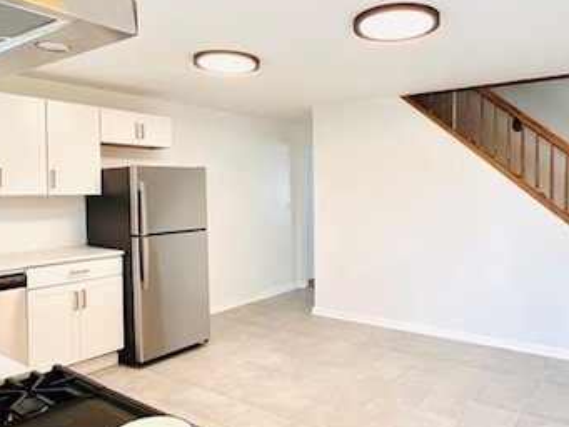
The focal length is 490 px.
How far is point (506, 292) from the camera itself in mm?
4200

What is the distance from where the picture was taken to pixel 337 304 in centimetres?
526

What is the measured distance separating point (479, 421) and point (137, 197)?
2.89 metres

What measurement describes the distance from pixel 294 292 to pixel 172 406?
3.45m

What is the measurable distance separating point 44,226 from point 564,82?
524 centimetres

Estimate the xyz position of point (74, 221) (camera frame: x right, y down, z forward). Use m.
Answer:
(-1.79, 0.08, 4.28)

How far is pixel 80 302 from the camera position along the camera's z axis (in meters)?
3.64

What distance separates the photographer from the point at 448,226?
4507 millimetres

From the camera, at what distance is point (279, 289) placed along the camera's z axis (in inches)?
252

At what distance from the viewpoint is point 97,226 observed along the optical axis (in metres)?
4.20

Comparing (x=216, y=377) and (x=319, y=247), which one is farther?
(x=319, y=247)

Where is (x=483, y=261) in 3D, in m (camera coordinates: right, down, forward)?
(1.80, 0.44, 4.33)

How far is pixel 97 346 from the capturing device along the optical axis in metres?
3.74

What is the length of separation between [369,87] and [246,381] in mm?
2702

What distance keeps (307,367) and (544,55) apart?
9.20 ft

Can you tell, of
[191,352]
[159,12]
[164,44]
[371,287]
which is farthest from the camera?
[371,287]

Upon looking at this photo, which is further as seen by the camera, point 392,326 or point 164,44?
point 392,326

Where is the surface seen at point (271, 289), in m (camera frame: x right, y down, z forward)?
(-0.16, 1.00, 6.28)

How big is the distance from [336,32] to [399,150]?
2.13 meters

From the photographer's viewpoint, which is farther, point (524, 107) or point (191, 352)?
point (524, 107)

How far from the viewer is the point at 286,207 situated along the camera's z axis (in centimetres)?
654

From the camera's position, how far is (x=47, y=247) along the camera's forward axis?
13.4ft

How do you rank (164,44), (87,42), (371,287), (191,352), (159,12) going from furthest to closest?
(371,287)
(191,352)
(164,44)
(159,12)
(87,42)
